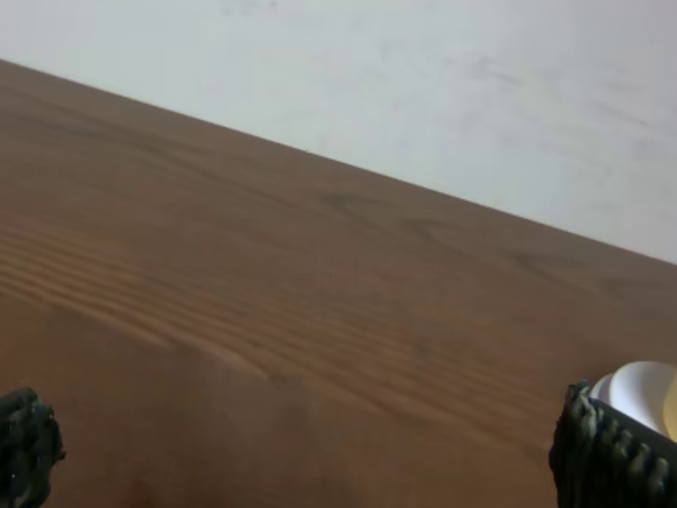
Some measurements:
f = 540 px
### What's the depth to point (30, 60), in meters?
about 0.583 meters

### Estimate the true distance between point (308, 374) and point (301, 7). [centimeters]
about 37.9 centimeters

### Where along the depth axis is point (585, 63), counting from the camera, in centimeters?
about 52.8 centimeters

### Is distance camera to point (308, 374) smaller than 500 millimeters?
yep

